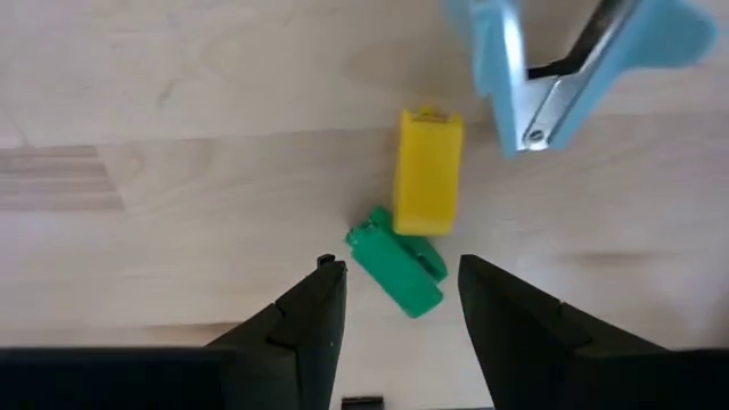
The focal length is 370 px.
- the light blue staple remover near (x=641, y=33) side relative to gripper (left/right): Right
